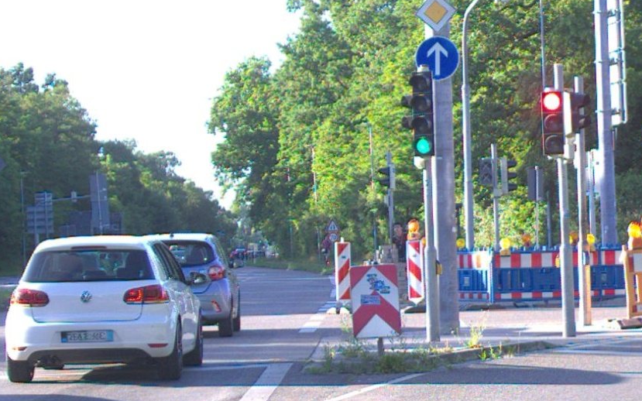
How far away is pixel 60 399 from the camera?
24.1 m

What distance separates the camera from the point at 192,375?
26.8 meters

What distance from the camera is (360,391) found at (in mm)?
24881

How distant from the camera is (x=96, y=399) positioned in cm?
2412

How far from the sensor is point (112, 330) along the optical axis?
86.3 feet

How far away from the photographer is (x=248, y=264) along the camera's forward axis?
37752 millimetres

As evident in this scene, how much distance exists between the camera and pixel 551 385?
25280 millimetres

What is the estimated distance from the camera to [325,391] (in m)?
24.9
